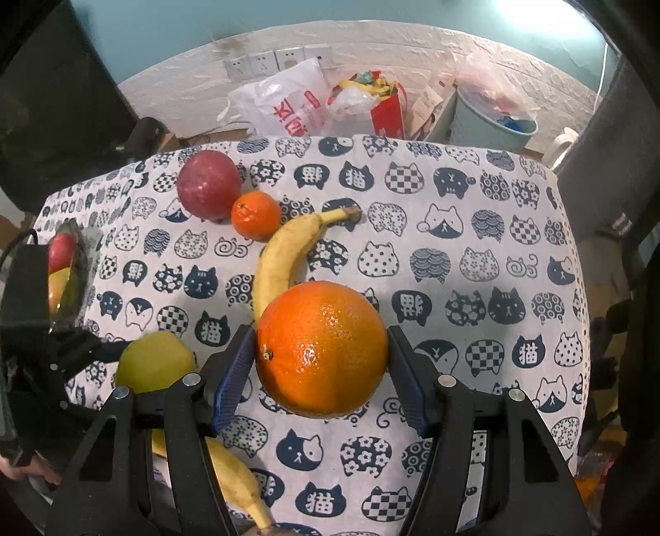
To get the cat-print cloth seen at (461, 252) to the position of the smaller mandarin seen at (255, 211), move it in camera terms 0.20 m left, 0.04 m up and 0.00 m back.
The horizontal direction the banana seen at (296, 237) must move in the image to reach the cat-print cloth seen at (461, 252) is right.
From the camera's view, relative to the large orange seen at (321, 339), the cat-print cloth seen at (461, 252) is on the right.
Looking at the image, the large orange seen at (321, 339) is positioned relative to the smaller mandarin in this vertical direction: down.
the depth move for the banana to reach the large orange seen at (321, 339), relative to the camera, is closer
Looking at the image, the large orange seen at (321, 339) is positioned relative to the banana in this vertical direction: down.
